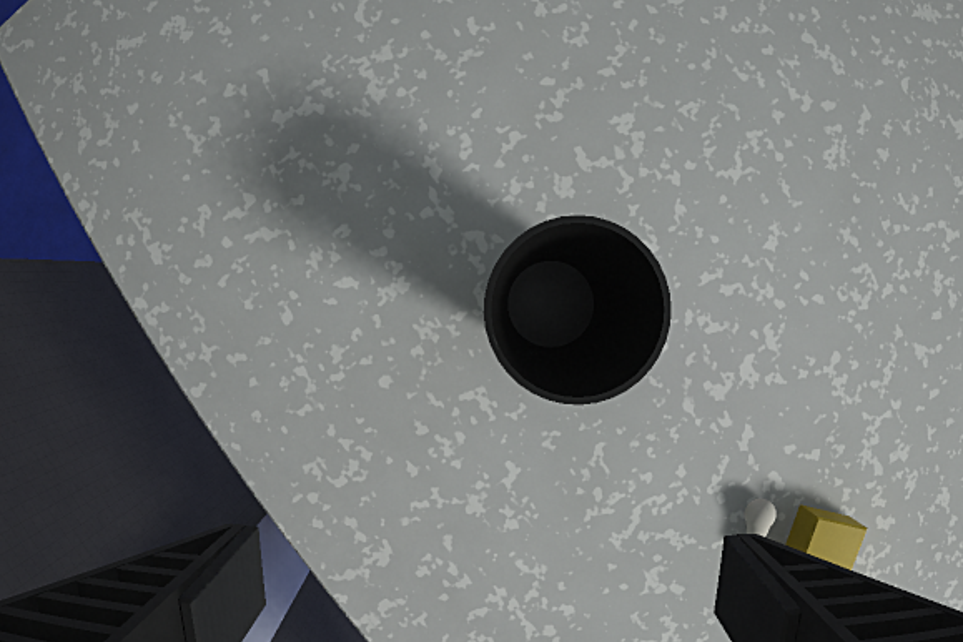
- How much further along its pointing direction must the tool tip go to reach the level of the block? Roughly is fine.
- The block is 25 centimeters ahead.
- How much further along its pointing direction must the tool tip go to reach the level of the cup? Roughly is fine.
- The cup is 27 centimeters ahead.
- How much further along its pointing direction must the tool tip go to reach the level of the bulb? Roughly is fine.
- The bulb is 26 centimeters ahead.
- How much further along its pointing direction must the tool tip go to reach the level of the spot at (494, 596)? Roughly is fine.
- The spot at (494, 596) is 27 centimeters ahead.
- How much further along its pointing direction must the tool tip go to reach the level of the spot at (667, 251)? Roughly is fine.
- The spot at (667, 251) is 28 centimeters ahead.
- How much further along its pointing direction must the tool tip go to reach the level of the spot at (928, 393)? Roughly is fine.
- The spot at (928, 393) is 28 centimeters ahead.
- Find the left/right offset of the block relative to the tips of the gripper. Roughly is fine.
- I'd say 20 centimeters to the right.
